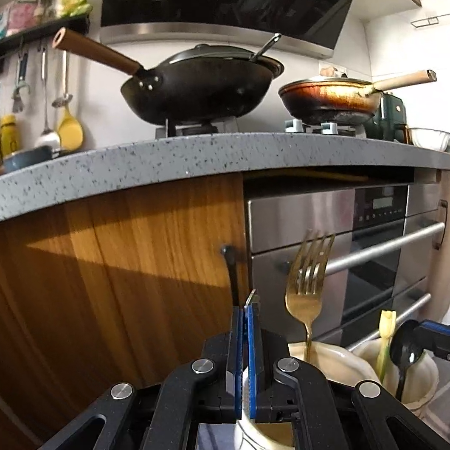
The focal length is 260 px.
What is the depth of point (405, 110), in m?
0.92
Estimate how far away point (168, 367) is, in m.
0.35
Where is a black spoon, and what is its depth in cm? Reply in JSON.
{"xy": [405, 353], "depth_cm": 16.1}
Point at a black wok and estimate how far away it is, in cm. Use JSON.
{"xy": [207, 83], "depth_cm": 40.4}
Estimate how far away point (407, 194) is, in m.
0.49
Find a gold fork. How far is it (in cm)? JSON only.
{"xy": [306, 298], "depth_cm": 16.4}
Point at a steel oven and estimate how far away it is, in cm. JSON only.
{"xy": [384, 227], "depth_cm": 47.9}
